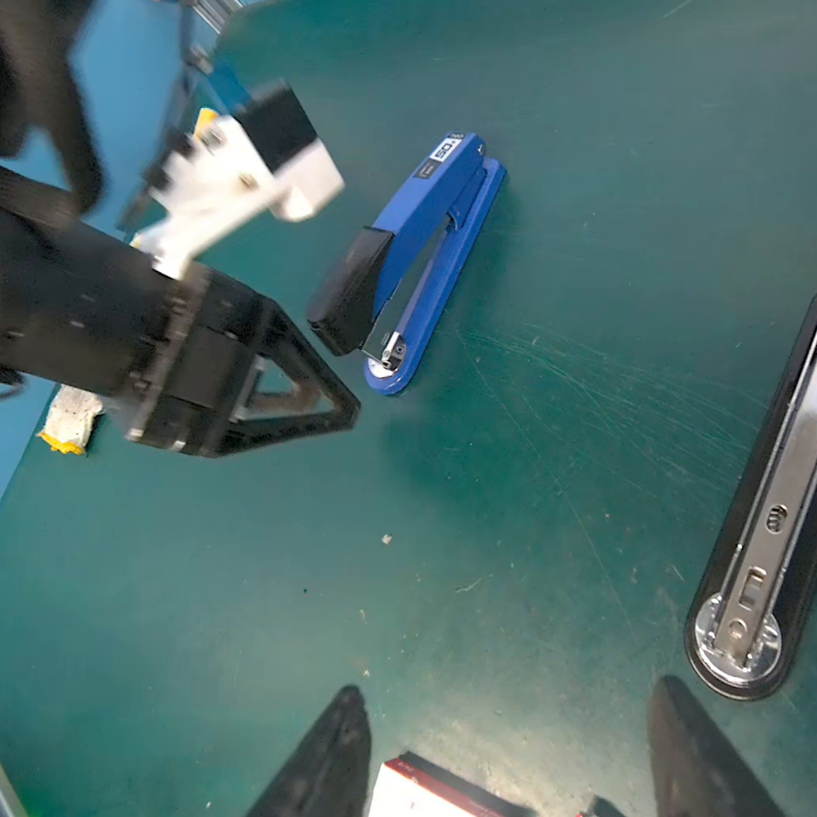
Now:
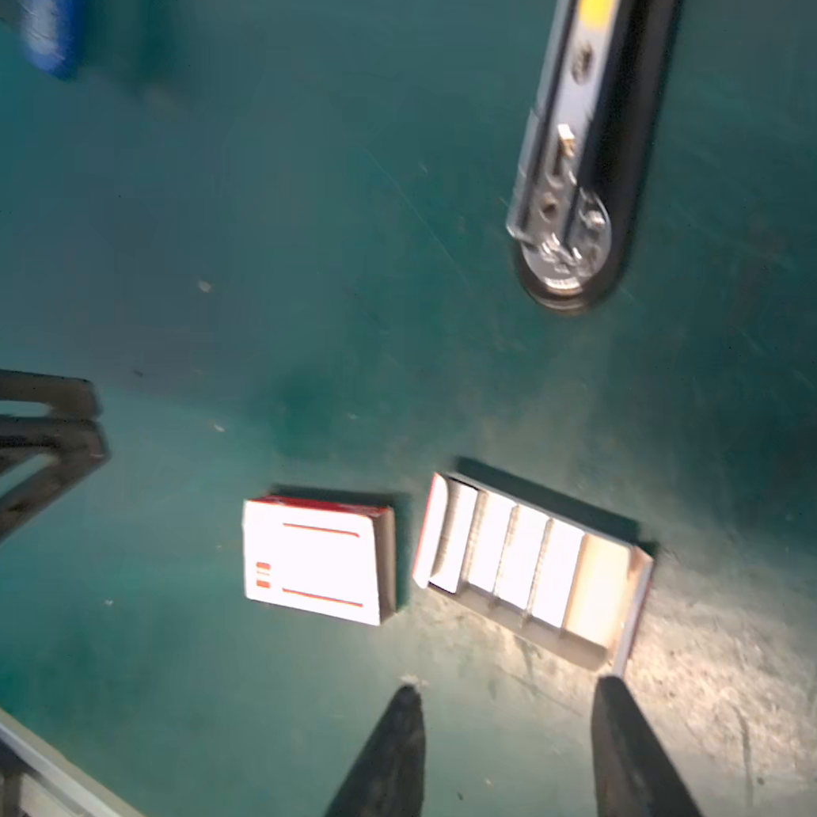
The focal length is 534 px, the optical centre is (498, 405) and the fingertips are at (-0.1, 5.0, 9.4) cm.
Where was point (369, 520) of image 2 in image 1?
out of view
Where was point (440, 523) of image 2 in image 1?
out of view
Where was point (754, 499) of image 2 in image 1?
out of view
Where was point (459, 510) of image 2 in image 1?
out of view
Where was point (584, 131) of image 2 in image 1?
[773, 573]
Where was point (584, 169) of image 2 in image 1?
[770, 602]
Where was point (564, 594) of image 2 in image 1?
out of view
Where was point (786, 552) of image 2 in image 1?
out of view
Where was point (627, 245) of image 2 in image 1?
[792, 658]
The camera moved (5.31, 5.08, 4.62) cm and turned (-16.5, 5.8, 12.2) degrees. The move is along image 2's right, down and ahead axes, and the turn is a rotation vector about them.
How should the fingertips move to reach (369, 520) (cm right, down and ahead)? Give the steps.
In image 1: out of view, so can't triangulate
Depth by eye ≈ 19.8 cm
Right of the camera ≈ -4.8 cm
Down from the camera ≈ 4.0 cm
Offset = (right, down, depth) - fingertips = (-4.8, 4.0, 19.8) - (-0.1, 5.0, 9.4) = (-4.7, -1.0, 10.4) cm
If I closed now, would that point be between the fingertips? no
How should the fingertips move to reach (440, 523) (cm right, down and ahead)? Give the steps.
In image 1: out of view, so can't triangulate
Depth by eye ≈ 18.7 cm
Right of the camera ≈ -2.0 cm
Down from the camera ≈ 3.9 cm
Offset = (right, down, depth) - fingertips = (-2.0, 3.9, 18.7) - (-0.1, 5.0, 9.4) = (-1.9, -1.1, 9.3) cm
If I closed now, would that point be between the fingertips? no
